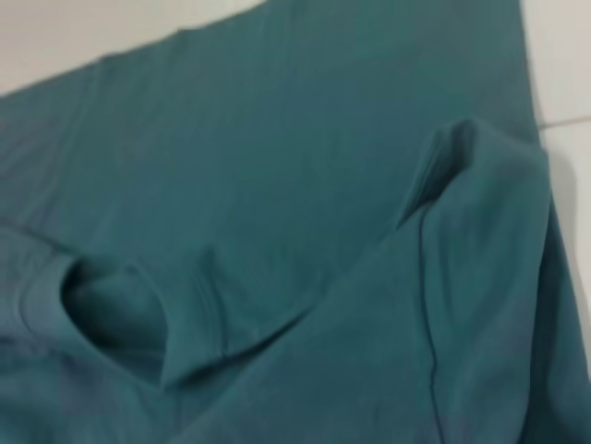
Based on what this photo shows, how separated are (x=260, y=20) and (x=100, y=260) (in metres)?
0.234

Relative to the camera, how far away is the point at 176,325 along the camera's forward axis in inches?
12.07

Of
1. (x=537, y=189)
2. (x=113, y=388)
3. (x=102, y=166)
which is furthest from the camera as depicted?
(x=102, y=166)

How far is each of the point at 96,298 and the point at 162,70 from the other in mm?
219

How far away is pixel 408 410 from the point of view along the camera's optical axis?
0.230m

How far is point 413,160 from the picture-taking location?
0.308 metres

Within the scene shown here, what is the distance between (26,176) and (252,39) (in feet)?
0.701

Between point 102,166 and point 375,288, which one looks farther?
point 102,166

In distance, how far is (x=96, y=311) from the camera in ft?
1.106

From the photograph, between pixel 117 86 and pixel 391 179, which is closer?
pixel 391 179

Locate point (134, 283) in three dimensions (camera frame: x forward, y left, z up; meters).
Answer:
(0.338, 0.100, -0.035)

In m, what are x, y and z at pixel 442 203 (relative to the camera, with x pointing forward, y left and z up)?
(0.278, -0.070, 0.011)

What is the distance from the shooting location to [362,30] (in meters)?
0.397

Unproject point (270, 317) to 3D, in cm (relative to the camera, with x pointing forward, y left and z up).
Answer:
(28.5, 1.6, -4.7)

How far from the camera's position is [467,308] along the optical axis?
9.65 inches

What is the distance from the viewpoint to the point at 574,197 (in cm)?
25.9

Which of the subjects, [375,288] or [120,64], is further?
[120,64]

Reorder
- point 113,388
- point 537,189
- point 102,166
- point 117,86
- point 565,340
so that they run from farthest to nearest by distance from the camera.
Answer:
1. point 117,86
2. point 102,166
3. point 113,388
4. point 537,189
5. point 565,340

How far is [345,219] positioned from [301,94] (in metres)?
0.119

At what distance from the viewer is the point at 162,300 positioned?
0.322m

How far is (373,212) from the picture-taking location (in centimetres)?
29.8

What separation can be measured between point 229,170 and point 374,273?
136 mm

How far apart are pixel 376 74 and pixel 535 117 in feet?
0.357
